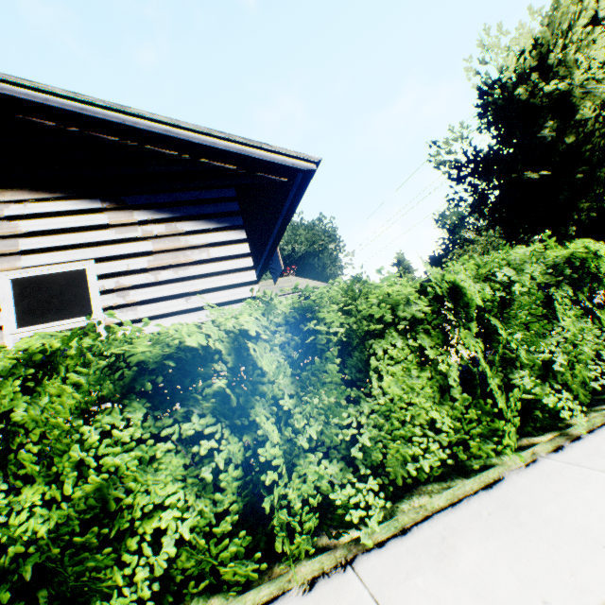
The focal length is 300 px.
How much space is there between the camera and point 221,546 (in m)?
2.15

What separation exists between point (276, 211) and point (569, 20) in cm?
521

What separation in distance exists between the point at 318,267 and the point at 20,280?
26194mm

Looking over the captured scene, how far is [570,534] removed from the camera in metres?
2.02

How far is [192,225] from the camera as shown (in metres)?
4.54

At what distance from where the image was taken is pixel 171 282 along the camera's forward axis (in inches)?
168

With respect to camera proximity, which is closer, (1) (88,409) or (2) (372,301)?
(1) (88,409)

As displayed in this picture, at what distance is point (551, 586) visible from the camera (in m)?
1.71

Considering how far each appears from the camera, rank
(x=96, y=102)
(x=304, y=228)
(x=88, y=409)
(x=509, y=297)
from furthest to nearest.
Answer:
(x=304, y=228) → (x=96, y=102) → (x=509, y=297) → (x=88, y=409)

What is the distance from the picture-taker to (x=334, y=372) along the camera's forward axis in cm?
262

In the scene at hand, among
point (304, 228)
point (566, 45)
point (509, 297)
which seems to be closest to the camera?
point (509, 297)

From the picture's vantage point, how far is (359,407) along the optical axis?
2.79 metres

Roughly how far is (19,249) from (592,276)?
25.3 ft

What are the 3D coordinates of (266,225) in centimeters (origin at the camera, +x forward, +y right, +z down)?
(660, -79, -168)

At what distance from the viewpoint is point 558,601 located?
162cm

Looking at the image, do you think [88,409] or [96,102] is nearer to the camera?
[88,409]

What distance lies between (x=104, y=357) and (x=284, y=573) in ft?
7.58

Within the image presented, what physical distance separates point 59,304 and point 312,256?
2286cm

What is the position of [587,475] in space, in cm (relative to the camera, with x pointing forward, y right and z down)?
(256, 242, 147)

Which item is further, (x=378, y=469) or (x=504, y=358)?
(x=504, y=358)

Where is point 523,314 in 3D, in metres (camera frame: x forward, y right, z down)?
(3.72, 2.72, 0.15)

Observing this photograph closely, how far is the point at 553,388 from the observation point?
3789 millimetres

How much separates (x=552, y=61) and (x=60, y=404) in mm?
7892
